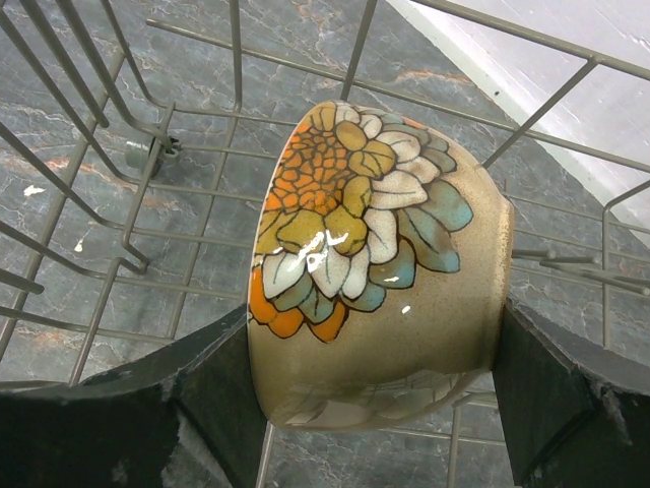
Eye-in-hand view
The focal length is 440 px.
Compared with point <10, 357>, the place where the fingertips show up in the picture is higher.
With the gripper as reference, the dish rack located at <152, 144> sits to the left.
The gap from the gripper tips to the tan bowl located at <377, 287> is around 46 millimetres.
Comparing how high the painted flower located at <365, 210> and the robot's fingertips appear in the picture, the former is higher.
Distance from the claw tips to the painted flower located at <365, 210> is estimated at 48 millimetres.
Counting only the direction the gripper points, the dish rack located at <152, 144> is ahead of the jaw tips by 135 millimetres.
